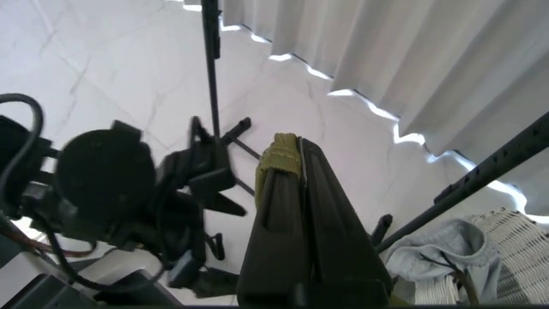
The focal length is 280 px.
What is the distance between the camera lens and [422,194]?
1.18 metres

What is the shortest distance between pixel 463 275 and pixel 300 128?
919 mm

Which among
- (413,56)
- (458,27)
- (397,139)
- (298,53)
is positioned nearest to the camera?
(458,27)

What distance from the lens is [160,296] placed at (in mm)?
621

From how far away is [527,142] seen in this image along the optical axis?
1.401 feet

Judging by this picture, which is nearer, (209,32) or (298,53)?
(209,32)

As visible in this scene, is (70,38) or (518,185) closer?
(518,185)

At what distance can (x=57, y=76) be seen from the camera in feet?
4.33

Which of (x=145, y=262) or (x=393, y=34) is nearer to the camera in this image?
(x=145, y=262)

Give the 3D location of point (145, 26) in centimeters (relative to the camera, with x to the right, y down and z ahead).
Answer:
(-74.5, -75.9, 162.6)

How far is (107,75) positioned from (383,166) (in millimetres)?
1405

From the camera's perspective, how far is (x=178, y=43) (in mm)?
1573

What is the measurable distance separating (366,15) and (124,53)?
1.23m

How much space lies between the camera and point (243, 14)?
166.6cm

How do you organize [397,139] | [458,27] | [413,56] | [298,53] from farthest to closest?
[298,53] > [397,139] > [413,56] > [458,27]

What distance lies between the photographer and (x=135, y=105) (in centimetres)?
128.6

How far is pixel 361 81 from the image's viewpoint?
4.648 feet

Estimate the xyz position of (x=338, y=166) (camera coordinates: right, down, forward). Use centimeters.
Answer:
(29.2, 5.0, 121.4)

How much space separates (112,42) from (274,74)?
91.1 centimetres

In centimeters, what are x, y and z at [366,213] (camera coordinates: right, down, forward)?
(38.0, 23.4, 110.3)

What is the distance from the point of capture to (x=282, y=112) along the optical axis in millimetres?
1368

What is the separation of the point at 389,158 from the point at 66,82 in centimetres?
156.5

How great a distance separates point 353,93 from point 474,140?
592 mm
